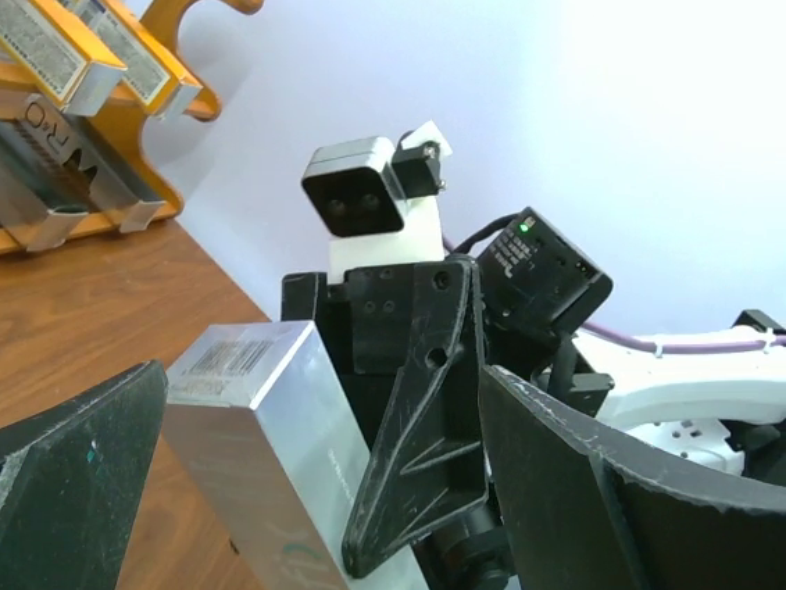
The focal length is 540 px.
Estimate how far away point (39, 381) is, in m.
0.41
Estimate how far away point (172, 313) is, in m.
0.60
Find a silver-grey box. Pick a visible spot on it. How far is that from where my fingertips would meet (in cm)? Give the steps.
Where the fingertips would meet: at (320, 379), depth ≈ 14.8 cm
Silver-grey box: at (260, 425), depth ≈ 13.8 cm
Ahead = object depth - fingertip depth = 13.8 - 14.8 = -1.0 cm
Right of the fingertips ≈ -1.5 cm
Down from the fingertips ≈ 1.0 cm
Straight-line distance = √(ahead² + right² + down²) = √((-1.0)² + (-1.5)² + 1.0²) = 2.1 cm
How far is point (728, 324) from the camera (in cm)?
66.8
